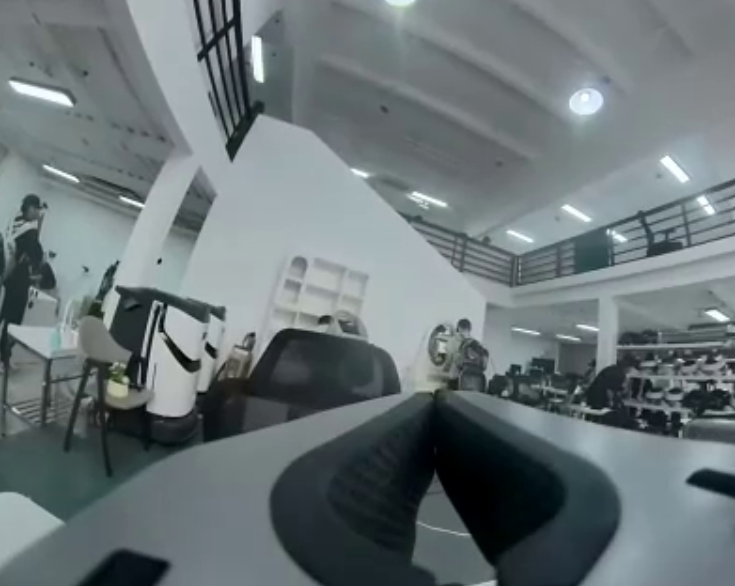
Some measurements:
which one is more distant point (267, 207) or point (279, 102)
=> point (279, 102)
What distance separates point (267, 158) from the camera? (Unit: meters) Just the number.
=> 3.5
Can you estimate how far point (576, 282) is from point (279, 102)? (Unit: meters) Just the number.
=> 6.7
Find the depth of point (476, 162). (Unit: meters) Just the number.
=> 6.1
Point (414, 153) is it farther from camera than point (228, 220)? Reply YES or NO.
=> YES
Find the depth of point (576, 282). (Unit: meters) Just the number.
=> 4.0
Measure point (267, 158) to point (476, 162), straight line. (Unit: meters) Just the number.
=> 4.9
